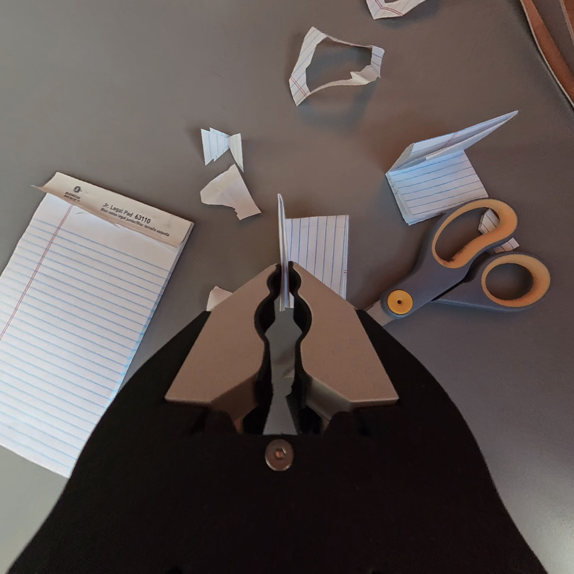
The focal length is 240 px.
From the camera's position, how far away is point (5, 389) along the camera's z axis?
0.593 ft

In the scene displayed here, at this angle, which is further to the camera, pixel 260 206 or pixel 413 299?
pixel 260 206

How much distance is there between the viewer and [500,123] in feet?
0.48

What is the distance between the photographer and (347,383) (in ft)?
0.22

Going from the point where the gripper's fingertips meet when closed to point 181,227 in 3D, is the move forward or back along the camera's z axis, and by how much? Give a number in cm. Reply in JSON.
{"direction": "forward", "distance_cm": 3.9}

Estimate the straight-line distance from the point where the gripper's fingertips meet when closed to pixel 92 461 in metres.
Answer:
0.12

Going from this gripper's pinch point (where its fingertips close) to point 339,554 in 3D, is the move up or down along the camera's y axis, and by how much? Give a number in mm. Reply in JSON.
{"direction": "down", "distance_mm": 57}

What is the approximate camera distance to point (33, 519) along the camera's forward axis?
0.17 metres

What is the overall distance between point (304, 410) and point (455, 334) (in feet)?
0.40

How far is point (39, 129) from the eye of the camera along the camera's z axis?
215 millimetres

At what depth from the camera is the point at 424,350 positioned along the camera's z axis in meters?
0.17

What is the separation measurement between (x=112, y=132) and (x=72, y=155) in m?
0.04

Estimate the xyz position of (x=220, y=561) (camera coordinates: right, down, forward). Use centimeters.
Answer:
(-1.0, 4.3, 3.8)

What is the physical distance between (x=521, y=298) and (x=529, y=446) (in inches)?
3.93

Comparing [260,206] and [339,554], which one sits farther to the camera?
[260,206]

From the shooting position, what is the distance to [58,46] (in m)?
0.23

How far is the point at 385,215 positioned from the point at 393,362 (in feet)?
0.48

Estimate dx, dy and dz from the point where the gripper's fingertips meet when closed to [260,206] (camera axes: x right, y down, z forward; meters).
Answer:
(-0.021, -0.052, 0.044)

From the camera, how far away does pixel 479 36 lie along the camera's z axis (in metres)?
0.21

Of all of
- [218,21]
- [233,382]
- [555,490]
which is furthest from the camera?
[218,21]

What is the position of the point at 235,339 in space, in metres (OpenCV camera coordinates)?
(-0.018, 0.018, 0.083)

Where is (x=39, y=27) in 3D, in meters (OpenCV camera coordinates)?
(-0.236, -0.248, 0.230)

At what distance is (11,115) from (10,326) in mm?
192

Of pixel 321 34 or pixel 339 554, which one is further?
pixel 321 34

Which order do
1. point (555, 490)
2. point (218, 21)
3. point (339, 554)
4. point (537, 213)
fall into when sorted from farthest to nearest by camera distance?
point (218, 21), point (537, 213), point (555, 490), point (339, 554)

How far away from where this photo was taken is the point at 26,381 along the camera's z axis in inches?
7.11

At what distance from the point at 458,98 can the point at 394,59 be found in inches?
2.54
